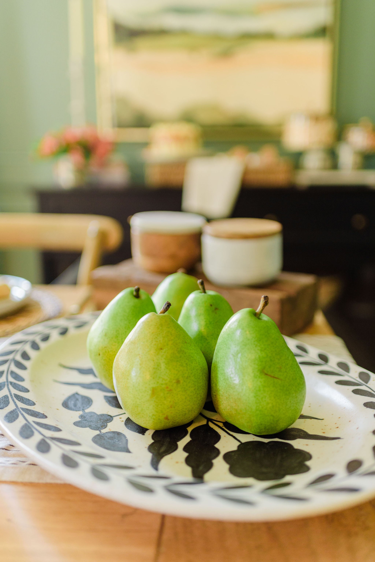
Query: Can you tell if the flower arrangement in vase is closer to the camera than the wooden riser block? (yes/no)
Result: no
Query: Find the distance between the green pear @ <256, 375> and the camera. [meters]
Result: 0.50
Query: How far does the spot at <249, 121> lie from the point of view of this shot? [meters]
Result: 2.02
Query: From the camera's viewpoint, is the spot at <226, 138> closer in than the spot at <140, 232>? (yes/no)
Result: no
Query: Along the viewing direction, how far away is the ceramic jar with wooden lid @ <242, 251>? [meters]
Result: 0.74
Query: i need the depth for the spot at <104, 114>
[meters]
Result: 2.08
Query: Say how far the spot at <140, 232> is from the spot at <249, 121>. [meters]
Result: 1.31
